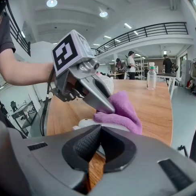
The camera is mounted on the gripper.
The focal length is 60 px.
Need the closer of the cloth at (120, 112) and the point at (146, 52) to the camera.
The cloth at (120, 112).
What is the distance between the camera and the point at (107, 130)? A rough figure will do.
~72 millimetres.
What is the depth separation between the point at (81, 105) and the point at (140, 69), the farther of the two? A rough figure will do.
~2811 millimetres.
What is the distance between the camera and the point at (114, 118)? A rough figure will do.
~120 millimetres.
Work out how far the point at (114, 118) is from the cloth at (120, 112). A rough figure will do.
~21 millimetres.
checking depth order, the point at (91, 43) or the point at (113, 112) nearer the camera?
The point at (113, 112).
